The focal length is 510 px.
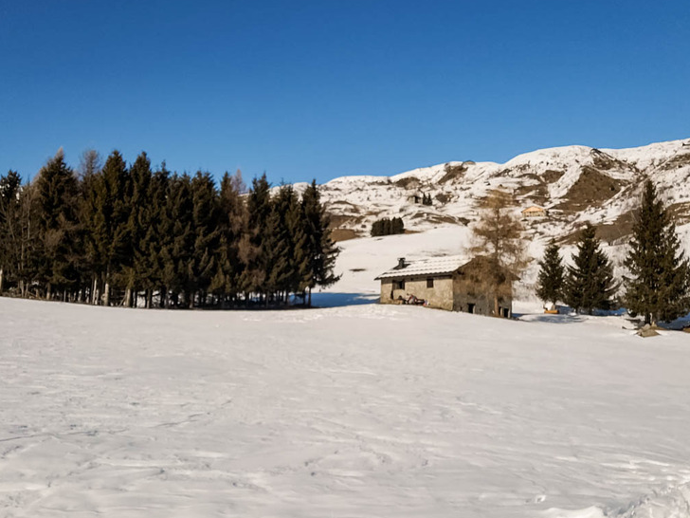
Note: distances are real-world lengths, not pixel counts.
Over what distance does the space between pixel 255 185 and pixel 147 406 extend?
4003 cm

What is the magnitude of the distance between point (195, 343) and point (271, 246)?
26.2 m

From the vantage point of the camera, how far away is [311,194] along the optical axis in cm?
5178

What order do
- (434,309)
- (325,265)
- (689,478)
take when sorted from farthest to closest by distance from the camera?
(325,265)
(434,309)
(689,478)

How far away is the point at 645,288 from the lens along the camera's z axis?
120ft

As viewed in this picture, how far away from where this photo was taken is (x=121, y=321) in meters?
26.2

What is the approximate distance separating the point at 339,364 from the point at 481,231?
27.5 m

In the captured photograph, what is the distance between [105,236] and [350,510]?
126 feet

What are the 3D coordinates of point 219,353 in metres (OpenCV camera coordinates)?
(-4.22, 3.17, 17.17)

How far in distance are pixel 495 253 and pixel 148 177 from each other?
95.9 feet

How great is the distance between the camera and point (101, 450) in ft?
21.6

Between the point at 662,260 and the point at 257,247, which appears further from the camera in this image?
the point at 257,247

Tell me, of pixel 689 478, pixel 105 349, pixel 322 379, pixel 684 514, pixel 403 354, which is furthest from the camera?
pixel 403 354

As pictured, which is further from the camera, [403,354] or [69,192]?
[69,192]

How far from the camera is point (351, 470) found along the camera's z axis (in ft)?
21.1

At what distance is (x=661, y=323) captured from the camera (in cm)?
4065

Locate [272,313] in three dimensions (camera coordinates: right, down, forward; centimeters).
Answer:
(-519, 391, 3654)

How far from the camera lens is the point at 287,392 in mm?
11486

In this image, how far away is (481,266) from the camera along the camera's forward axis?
40.5 meters

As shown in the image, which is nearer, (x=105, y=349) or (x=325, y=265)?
(x=105, y=349)

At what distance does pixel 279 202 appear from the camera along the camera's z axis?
161 feet

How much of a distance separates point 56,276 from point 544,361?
34.8 metres

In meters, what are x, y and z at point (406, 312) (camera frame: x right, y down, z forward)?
(4.40, 3.85, 36.59)
